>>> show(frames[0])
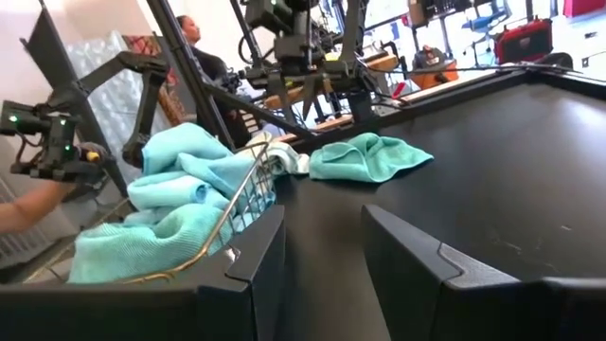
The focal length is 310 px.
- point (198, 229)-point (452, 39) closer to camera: point (198, 229)
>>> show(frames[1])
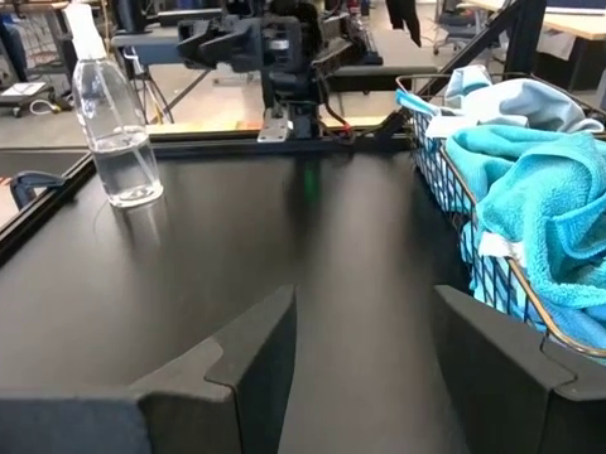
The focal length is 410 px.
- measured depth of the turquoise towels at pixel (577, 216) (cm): 22.8
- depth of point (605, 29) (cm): 172.7
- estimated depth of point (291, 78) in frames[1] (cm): 67.1
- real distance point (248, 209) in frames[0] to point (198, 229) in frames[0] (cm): 11.3
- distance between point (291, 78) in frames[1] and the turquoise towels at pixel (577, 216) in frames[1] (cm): 53.3
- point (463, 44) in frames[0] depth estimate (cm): 383.7
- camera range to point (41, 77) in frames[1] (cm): 435.8
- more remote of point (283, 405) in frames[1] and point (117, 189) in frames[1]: point (117, 189) in frames[1]
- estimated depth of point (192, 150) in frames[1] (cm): 74.7
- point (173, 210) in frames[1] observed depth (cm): 58.1
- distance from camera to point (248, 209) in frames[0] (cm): 36.9
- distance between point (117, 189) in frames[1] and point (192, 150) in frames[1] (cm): 19.1
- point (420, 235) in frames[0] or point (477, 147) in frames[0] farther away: point (477, 147) in frames[0]
